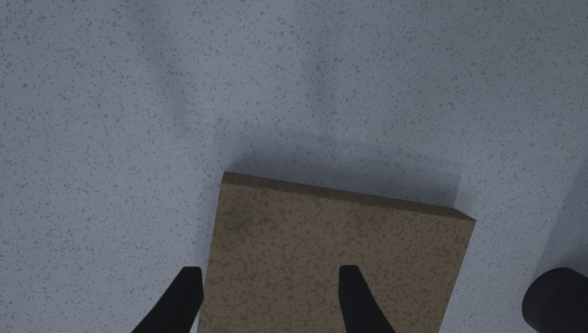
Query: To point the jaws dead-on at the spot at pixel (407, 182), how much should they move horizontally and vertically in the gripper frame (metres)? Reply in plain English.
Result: Just 0.086 m right and 0.028 m up.
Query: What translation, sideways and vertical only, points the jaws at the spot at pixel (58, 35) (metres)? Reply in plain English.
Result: About 0.107 m left and 0.113 m up.
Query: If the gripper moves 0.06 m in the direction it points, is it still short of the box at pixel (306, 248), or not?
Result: No.
